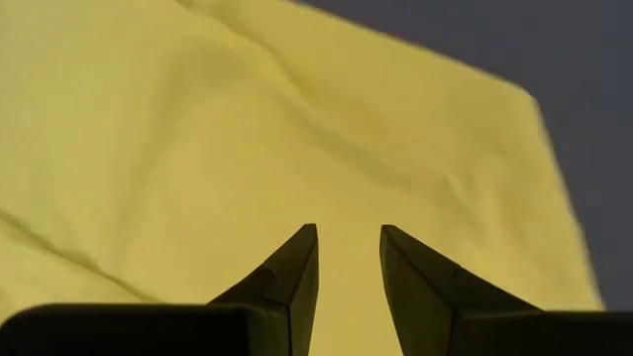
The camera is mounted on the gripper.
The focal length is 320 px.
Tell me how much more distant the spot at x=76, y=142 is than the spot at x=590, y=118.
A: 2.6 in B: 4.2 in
A: 2.6 in
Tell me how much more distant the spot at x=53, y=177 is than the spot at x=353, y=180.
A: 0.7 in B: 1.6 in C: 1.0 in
B: 1.6 in
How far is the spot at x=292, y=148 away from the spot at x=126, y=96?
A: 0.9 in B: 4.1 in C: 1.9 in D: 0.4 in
B: 4.1 in
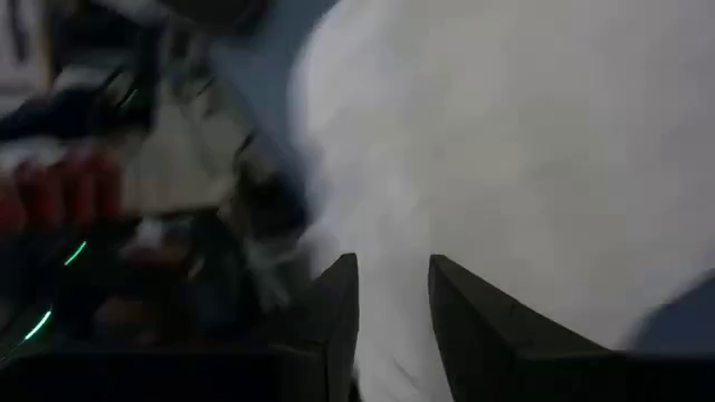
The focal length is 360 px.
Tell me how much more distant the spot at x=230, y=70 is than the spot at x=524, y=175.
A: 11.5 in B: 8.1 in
B: 8.1 in
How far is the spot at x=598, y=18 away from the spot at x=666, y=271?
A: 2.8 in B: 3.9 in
B: 3.9 in
